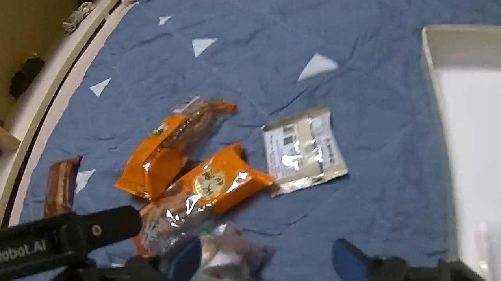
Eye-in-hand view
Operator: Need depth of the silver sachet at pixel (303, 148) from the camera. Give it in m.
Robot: Roughly 0.249 m.
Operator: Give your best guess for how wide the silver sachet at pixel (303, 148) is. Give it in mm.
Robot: Around 63 mm, I'd say.
